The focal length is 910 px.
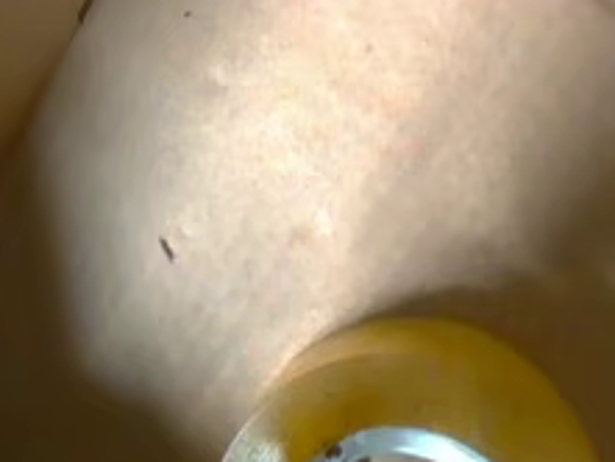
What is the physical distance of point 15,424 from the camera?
14.3 cm

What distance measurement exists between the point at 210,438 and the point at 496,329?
47 millimetres

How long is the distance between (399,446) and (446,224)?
0.03 metres

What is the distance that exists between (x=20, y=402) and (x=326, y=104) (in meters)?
0.07

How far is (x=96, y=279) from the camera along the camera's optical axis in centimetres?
13.7

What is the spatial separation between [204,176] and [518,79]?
0.05 metres

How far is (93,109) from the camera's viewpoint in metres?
0.13

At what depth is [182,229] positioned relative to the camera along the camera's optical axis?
134 mm

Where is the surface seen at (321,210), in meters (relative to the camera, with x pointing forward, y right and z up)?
(0.131, 0.002, 0.003)

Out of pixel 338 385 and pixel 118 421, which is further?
pixel 118 421

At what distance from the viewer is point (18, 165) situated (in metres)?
0.14

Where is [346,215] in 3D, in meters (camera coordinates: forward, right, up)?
(0.130, 0.006, 0.002)

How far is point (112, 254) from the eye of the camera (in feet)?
0.45

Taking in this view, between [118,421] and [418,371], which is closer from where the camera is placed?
[418,371]

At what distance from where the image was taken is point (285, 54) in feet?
0.42

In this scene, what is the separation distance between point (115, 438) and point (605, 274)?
0.256 feet

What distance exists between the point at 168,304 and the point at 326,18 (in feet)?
0.16

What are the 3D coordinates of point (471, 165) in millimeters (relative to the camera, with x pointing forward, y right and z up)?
(126, 23, 9)

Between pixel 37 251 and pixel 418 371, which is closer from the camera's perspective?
pixel 418 371

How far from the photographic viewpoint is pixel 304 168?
0.13 metres

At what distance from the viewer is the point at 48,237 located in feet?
0.45
